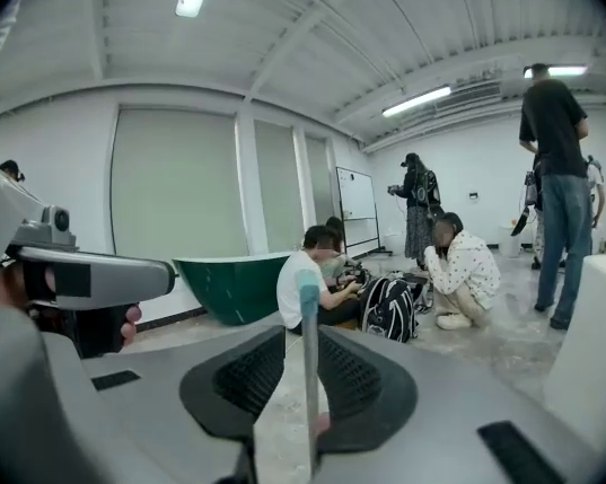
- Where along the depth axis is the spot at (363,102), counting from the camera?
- Around 2.38m.
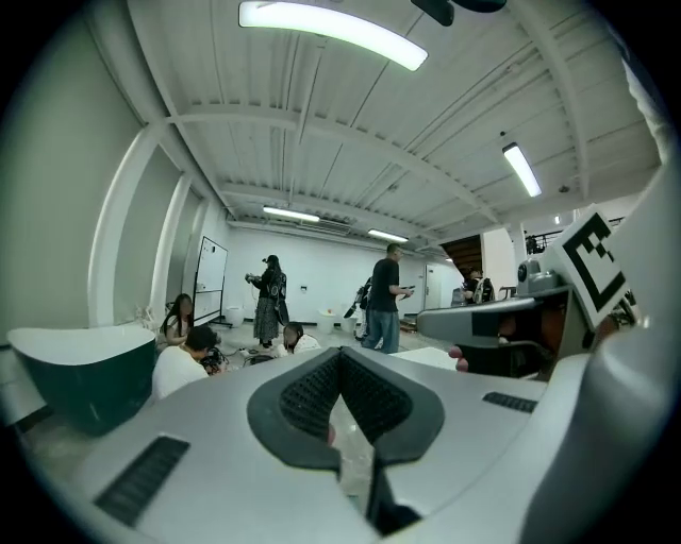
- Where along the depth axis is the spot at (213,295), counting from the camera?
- Around 2.98m.
